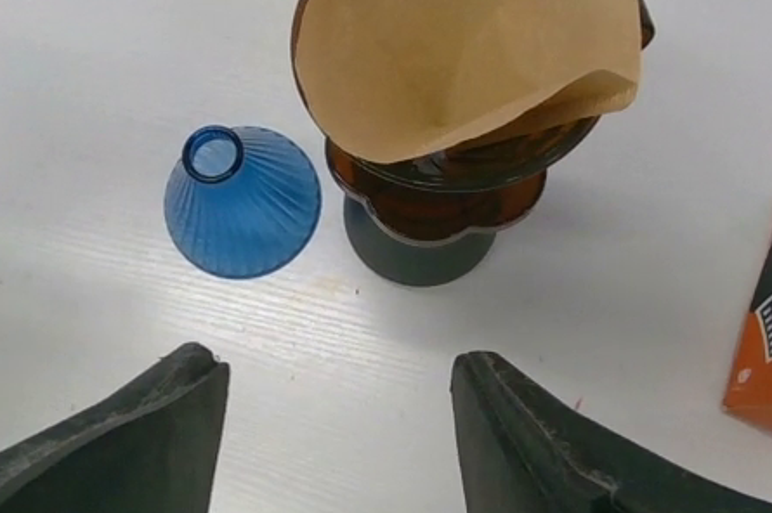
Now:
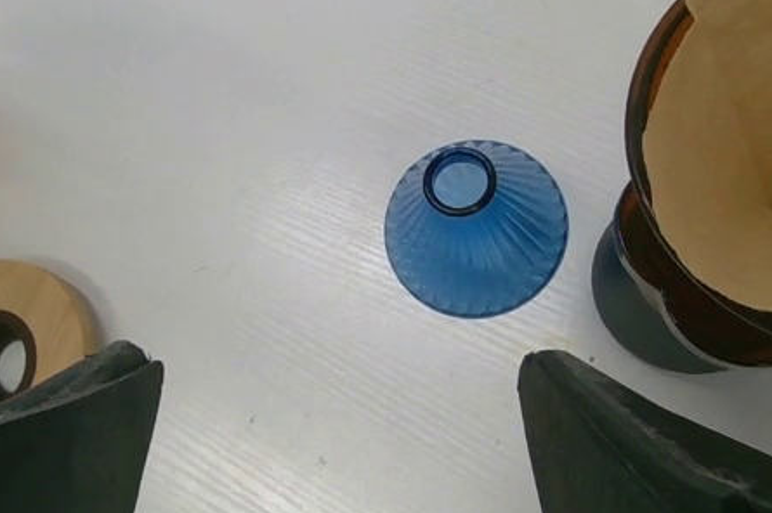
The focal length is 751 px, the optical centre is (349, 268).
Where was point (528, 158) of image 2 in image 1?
[277, 135]
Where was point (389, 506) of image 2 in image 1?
hidden
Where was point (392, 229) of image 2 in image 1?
[170, 214]
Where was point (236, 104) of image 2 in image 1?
[8, 127]
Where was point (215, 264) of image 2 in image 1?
[12, 275]
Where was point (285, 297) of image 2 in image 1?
[84, 292]
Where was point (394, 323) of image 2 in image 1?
[187, 295]
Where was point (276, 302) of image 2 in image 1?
[77, 298]
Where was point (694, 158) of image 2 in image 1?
[348, 82]
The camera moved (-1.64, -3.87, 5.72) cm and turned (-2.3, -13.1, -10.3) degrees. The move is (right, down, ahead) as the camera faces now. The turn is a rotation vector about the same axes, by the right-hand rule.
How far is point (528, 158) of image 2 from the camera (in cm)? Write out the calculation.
In image 1: (277, 135)
Lens distortion: small
Corrected for the turn = (277, 135) rotated by (2.3, 13.1, 10.3) degrees = (477, 107)
Shift in x = 477 − 528 = -51 px
Pixels from centre = 477 − 349 = 128 px
Depth = (focal length × move right − pixels from centre × move ahead) / shift = (751 × (-1.64) − 128 × 5.72) / (-51) = (-1231.64 − 732.16) / (-51) = -1963.8 / (-51) = 38.5 cm
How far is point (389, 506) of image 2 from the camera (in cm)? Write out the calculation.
In image 1: hidden, so can't triangulate
Estimated depth ≈ 37.6 cm
